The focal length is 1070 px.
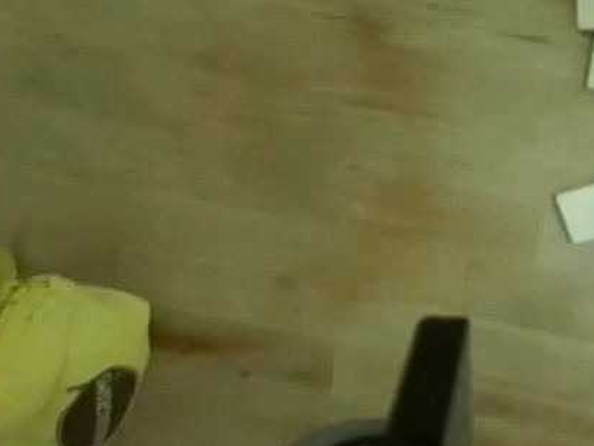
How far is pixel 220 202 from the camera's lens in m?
0.380

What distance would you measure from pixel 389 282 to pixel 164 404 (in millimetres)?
109

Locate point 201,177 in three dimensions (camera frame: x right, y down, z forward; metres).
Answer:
(-0.031, -0.015, 0.379)

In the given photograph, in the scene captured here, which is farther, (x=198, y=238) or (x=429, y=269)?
(x=198, y=238)

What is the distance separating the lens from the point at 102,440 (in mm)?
414

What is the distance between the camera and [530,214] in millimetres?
345

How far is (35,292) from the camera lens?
354 millimetres

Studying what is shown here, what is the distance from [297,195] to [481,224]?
0.207ft

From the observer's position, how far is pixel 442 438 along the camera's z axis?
125mm

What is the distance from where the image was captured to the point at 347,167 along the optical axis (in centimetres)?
36.0

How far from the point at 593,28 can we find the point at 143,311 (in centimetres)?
18.2

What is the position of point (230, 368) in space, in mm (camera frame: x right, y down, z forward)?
(-23, 54, 411)

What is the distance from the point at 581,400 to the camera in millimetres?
369

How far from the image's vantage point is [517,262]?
0.354m

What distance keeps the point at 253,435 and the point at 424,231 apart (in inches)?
4.54

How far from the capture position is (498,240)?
0.353 meters

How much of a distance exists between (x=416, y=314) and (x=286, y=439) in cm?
7.9

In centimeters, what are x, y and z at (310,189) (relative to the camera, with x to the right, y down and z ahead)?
(0.5, -1.1, 36.7)

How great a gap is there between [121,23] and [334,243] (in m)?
0.097
